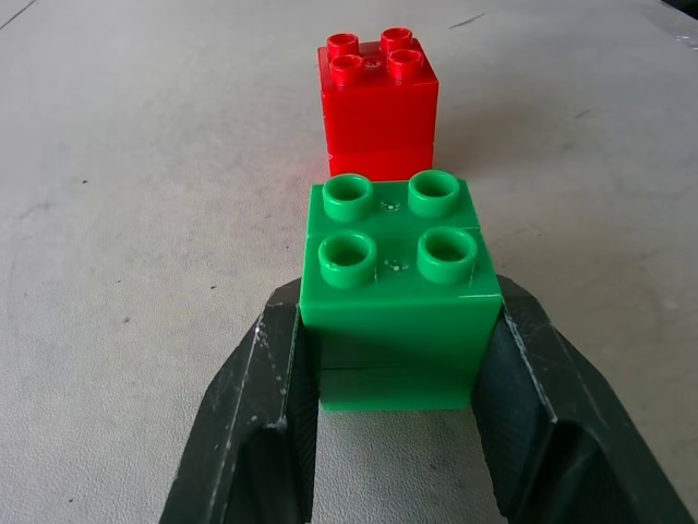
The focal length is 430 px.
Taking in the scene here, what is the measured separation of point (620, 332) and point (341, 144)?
82 mm

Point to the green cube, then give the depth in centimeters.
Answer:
(395, 286), 7.1 centimeters

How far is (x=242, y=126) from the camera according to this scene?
171 millimetres

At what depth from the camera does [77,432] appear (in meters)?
0.092

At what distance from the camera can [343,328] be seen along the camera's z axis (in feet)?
0.242

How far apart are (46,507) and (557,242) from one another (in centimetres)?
13.2

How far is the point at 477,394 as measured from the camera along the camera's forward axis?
85mm

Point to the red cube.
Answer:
(377, 106)

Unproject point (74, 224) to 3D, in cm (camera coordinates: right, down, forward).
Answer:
(-8.9, -1.3, 13.8)

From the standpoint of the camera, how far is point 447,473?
0.077m

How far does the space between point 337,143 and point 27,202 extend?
0.113 meters

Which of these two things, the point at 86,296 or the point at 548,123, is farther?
the point at 548,123

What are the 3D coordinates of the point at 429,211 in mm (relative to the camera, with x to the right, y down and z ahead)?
(15, -10, 82)

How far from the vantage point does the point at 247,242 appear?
0.127m

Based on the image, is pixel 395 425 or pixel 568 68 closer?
pixel 395 425

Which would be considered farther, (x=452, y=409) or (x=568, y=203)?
(x=568, y=203)

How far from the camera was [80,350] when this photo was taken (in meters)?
0.106

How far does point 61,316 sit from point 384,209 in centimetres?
9.2

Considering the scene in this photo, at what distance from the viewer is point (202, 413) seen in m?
0.066
